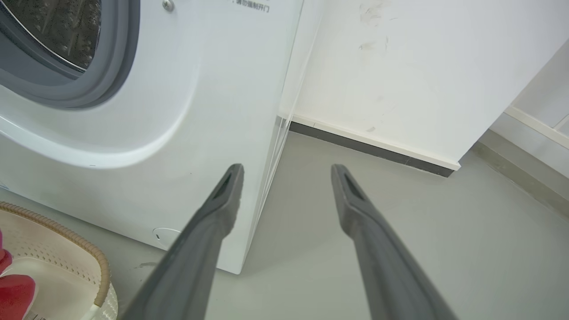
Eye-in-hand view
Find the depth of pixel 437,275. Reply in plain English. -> I'd say 0.543 m.
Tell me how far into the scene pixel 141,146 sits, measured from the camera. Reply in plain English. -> Looks like 0.271 m.
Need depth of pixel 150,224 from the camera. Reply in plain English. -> 0.371 m from the camera.
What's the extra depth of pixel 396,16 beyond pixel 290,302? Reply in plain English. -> 0.172 m.
